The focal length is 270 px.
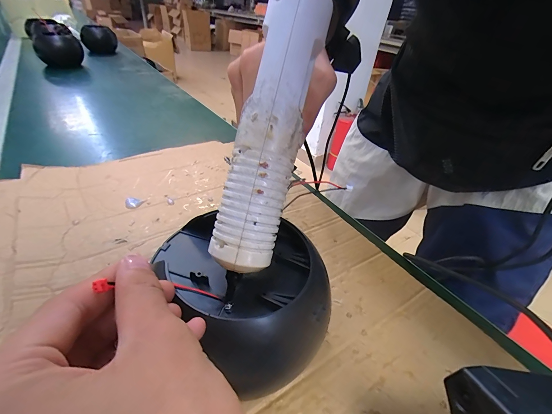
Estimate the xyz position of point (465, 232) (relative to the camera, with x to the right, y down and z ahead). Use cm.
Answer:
(27.3, 3.7, 39.3)

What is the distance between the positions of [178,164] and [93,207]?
0.138 meters

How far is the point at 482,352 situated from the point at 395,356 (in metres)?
0.080

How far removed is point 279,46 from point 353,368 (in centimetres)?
23.4

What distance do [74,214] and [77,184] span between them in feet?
0.231

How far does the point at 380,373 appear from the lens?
8.38 inches

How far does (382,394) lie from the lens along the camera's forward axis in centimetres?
20.0

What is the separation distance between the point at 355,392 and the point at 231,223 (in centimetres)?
16.1

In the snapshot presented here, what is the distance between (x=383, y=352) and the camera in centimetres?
22.6

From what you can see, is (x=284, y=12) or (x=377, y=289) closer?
(x=284, y=12)

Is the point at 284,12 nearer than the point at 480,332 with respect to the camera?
Yes

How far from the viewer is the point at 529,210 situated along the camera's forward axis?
0.320 m

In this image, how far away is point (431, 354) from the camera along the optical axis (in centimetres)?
22.6

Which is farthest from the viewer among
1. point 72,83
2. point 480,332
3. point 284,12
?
point 72,83

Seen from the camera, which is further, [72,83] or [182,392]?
[72,83]

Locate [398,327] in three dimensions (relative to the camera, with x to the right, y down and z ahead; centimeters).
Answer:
(11.1, 10.9, 24.5)

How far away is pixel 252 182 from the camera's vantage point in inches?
5.89

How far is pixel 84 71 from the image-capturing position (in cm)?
88.1

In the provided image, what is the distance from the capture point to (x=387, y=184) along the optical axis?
473 mm

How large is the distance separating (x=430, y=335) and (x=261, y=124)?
23.5 centimetres

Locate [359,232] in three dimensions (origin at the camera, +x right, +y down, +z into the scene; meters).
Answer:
(0.107, 0.033, 0.347)

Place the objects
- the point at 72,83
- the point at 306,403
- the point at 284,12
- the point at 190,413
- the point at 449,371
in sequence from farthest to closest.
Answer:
the point at 72,83 → the point at 449,371 → the point at 306,403 → the point at 284,12 → the point at 190,413

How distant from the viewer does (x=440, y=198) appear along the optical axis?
428 mm
